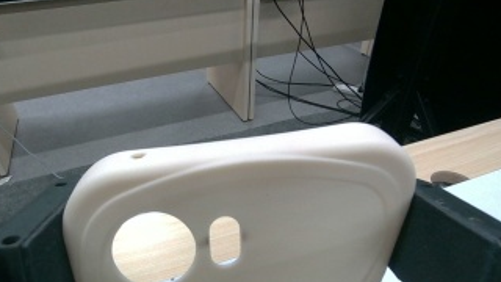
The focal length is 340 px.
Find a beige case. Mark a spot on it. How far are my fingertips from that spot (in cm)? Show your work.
Where the fingertips would meet: at (237, 189), depth ≈ 11.4 cm
Beige case: at (312, 187), depth ≈ 7.6 cm
Ahead = object depth - fingertip depth = 7.6 - 11.4 = -3.8 cm
Right of the fingertips ≈ 1.3 cm
Down from the fingertips ≈ -0.3 cm
Total distance = √(ahead² + right² + down²) = √((-3.8)² + 1.3² + (-0.3)²) = 4.0 cm
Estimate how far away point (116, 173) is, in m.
0.070
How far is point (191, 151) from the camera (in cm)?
7.3
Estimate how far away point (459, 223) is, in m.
0.070
